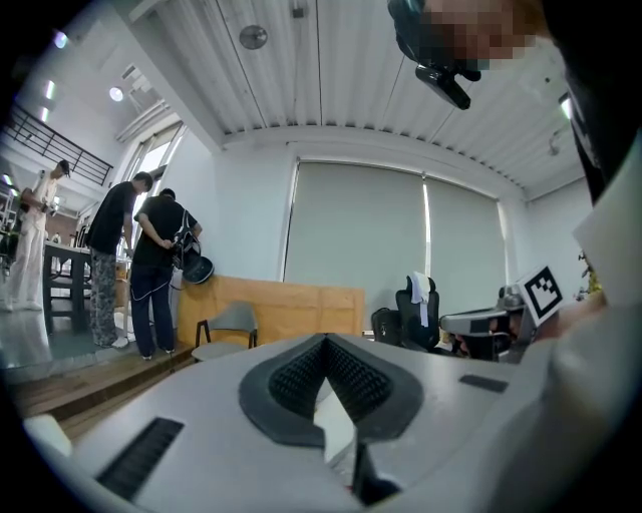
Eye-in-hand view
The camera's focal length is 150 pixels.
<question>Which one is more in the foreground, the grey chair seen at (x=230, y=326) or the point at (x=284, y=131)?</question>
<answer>The grey chair seen at (x=230, y=326).</answer>
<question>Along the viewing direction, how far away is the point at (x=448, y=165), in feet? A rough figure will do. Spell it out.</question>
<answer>Five feet.</answer>
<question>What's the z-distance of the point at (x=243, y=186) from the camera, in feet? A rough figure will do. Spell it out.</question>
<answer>Five feet.</answer>
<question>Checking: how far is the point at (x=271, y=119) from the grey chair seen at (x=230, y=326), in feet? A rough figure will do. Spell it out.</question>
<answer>Eight feet.</answer>
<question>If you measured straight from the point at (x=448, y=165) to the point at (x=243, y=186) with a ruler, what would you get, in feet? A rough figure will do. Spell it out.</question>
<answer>Nine feet.</answer>
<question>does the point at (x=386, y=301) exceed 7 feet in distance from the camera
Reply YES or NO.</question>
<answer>NO.</answer>
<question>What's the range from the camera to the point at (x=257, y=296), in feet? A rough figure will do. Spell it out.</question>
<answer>Four feet.</answer>
